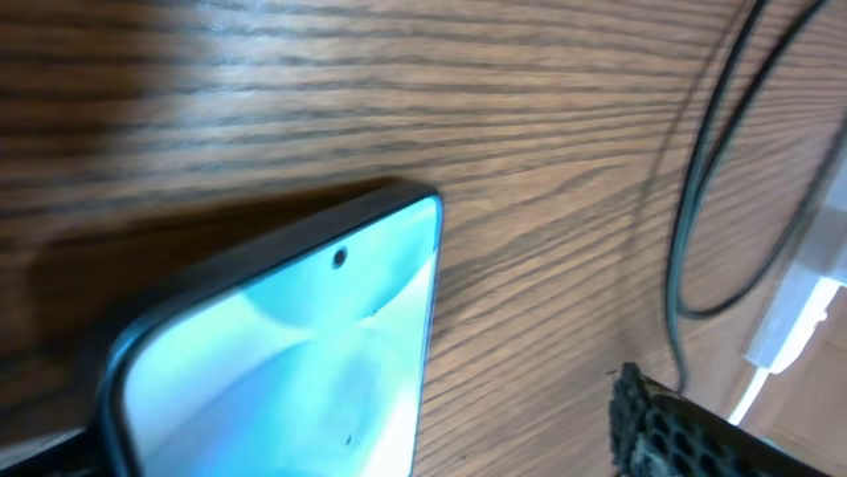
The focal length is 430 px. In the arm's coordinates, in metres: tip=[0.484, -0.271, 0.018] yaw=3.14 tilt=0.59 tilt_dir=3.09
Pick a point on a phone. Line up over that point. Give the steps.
Phone: at (262, 382)
Going straight down, the gripper lands at: (390, 356)
Error right in the picture ≈ -0.030 m
Error up in the picture ≈ 0.013 m, ignoring height (the point only appears below the landing spot because of the viewpoint)
Picture right, in the arm's axes = (cos(yaw), sin(yaw)) = (cos(3.14), sin(3.14)) = (-1.000, 0.002)
Picture up, in the arm's axes = (-sin(yaw), cos(yaw)) = (-0.002, -1.000)
Move = error right * picture right + error up * picture up = -0.030 * (-1.000, 0.002) + 0.013 * (-0.002, -1.000) = (0.030, -0.013) m
Target = tip + move = (0.484, -0.271) + (0.030, -0.013) = (0.514, -0.284) m
Distance to move = sqrt(0.030^2 + (-0.013)^2) = 0.033 m
Lined up to begin with (within 0.02 m)? 0.033 >= 0.02, so no
